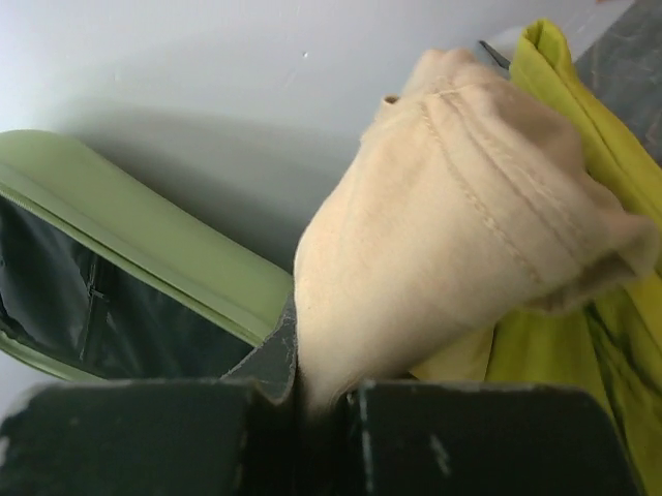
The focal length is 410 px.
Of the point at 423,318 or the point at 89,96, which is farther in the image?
the point at 89,96

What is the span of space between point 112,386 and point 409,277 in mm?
60

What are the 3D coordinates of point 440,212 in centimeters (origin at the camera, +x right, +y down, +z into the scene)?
(2.3, -0.8, 8.5)

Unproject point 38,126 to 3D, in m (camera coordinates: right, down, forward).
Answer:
(-0.295, -0.124, 0.406)

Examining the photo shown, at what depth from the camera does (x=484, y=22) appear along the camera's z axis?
0.33 m

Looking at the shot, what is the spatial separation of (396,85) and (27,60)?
13.06 inches

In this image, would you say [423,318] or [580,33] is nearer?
[423,318]

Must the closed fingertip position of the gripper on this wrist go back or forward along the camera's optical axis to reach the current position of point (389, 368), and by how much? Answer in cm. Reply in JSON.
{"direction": "back", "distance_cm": 6.9}

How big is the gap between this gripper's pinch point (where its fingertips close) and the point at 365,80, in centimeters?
28.4

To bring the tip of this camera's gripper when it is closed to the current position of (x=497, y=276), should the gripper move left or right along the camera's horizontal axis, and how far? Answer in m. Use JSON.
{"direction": "right", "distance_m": 0.035}

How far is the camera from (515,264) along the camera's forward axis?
0.08m

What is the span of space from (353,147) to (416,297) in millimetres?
366

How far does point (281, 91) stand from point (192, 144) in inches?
4.53

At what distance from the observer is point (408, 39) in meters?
0.34

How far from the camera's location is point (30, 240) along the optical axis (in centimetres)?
40.4

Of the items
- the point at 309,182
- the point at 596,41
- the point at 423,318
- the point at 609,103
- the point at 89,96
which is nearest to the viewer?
the point at 423,318

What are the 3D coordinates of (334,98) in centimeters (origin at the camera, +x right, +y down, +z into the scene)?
(0.5, -14.3, 38.4)

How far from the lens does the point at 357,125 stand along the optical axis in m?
0.41

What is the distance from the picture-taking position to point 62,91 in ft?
1.24

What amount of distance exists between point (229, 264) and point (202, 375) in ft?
0.66

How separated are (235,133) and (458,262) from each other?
0.38 metres

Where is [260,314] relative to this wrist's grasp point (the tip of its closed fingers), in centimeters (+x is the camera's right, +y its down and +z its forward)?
(-5.9, 3.7, 20.8)

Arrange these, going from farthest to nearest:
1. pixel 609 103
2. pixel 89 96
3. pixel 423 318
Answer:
1. pixel 89 96
2. pixel 609 103
3. pixel 423 318

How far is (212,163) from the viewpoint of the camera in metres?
0.44

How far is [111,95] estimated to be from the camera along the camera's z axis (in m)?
0.38

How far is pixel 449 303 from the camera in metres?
0.08

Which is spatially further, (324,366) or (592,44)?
(592,44)
